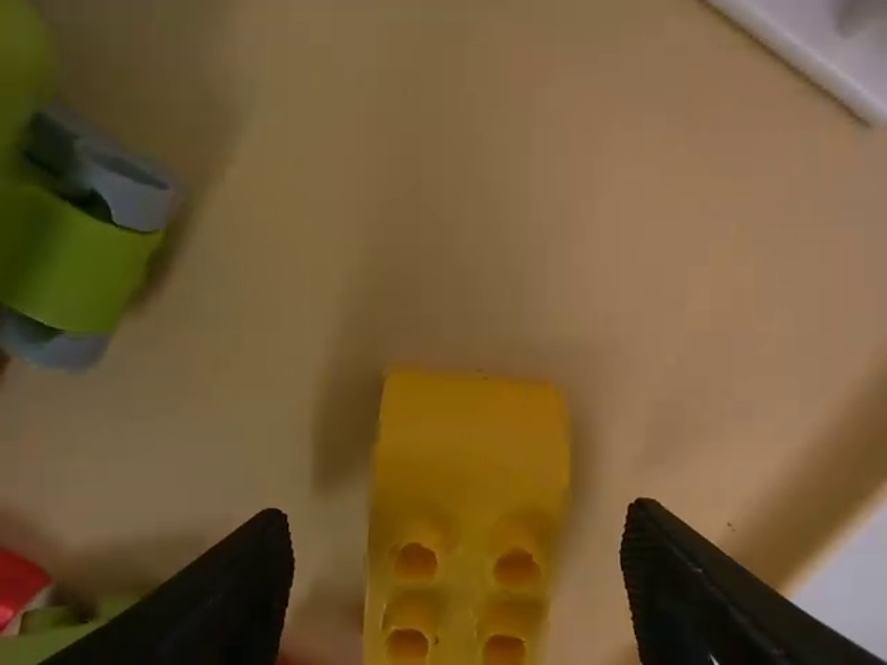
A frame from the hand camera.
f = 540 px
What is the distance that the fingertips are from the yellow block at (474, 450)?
Around 0.7 in.
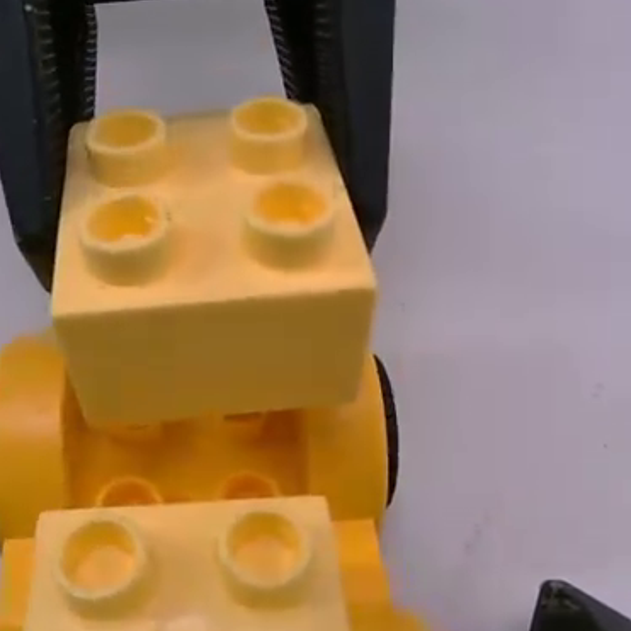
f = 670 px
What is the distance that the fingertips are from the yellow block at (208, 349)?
Around 1.8 in.
